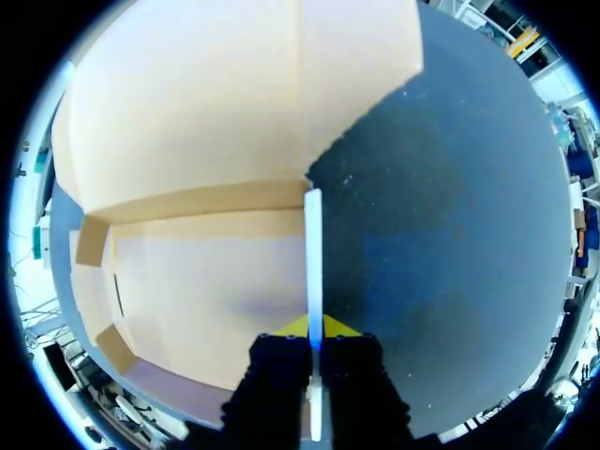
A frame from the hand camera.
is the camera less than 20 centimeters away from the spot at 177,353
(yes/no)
Yes.

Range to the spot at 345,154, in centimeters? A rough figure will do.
I'd estimate 10 centimeters.

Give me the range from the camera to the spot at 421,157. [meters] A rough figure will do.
The spot at 421,157 sits about 0.10 meters away.

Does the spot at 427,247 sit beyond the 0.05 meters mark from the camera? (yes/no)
Yes.

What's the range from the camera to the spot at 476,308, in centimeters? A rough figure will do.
11 centimeters or so.

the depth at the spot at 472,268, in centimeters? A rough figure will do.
About 11 centimeters from the camera.

